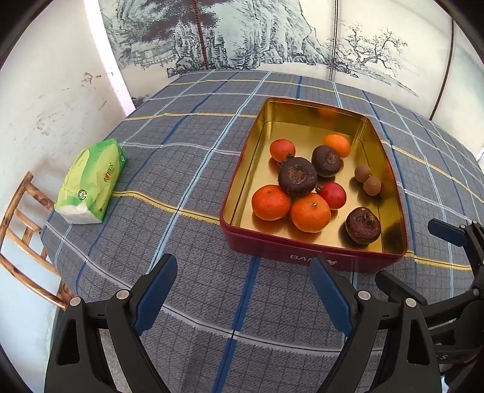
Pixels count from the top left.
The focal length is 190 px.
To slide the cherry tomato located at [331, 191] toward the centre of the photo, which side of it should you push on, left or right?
Right.
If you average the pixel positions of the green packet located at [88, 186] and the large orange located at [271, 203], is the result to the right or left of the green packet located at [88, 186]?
Right.
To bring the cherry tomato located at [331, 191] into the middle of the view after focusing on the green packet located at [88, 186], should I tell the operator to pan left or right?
Right.
